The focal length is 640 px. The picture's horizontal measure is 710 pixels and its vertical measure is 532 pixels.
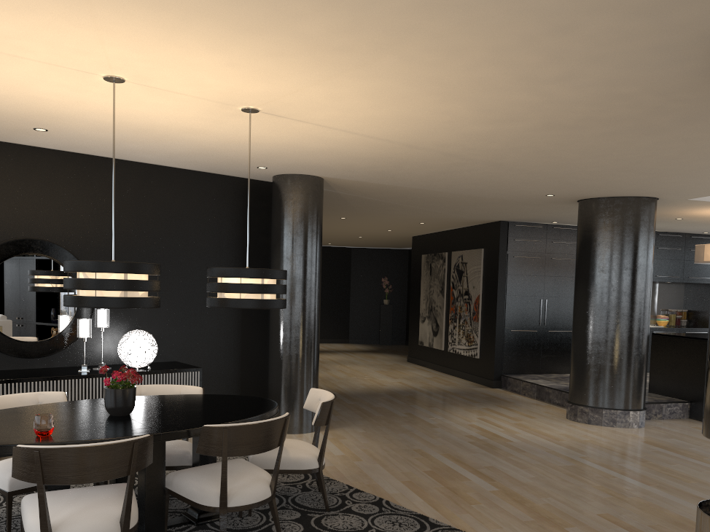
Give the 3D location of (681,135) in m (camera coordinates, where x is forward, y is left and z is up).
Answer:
(4.77, -2.36, 0.93)

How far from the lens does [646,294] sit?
7.62m

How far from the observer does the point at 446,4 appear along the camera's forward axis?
9.02 ft

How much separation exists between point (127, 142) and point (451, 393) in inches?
242

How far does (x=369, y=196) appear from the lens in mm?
8264

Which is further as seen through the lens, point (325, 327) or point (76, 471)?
point (325, 327)

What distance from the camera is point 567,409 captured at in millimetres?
8002

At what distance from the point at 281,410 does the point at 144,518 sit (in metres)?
3.18

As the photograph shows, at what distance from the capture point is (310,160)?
6082 mm

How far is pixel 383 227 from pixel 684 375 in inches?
232

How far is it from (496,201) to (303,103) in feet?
15.3

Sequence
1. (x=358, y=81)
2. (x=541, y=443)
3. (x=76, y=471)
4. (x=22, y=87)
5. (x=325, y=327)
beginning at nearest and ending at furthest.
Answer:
(x=76, y=471) < (x=358, y=81) < (x=22, y=87) < (x=541, y=443) < (x=325, y=327)

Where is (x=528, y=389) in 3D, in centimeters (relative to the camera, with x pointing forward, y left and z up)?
(969, -266, -188)

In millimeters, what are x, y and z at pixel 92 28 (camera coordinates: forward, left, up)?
(3118, 1219, 1096)

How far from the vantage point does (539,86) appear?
12.3 ft

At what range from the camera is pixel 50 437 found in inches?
125

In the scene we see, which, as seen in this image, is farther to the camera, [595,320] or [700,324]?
[700,324]

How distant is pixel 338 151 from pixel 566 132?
74.0 inches

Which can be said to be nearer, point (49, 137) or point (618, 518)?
point (618, 518)

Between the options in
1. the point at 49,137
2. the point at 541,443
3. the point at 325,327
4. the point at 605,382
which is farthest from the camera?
the point at 325,327

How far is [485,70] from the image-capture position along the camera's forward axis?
3.52 meters

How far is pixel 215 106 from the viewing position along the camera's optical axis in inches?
171

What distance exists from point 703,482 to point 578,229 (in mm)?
3562
